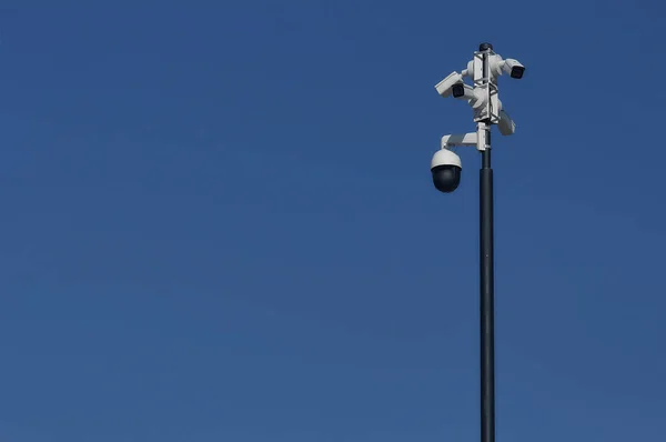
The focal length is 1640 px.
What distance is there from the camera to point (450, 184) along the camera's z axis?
1927 cm

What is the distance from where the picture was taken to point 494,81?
19.5 metres

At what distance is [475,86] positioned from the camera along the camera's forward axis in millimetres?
19469

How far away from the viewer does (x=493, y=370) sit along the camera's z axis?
18.0m

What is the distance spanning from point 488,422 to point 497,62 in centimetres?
442

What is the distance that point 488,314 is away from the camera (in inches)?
714

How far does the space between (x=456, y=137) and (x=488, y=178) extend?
2.94ft

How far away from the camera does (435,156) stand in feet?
63.5

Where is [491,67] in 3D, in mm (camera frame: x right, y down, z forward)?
(1883, -1830, 19500)

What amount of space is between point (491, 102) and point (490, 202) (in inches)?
54.3

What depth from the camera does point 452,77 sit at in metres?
19.4

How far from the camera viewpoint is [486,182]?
61.3 feet

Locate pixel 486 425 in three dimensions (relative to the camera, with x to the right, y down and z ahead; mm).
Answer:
(1672, 2227, 17812)

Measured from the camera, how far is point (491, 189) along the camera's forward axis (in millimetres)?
18625

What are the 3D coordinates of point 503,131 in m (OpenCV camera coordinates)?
(2.06, -1.08, 19.80)
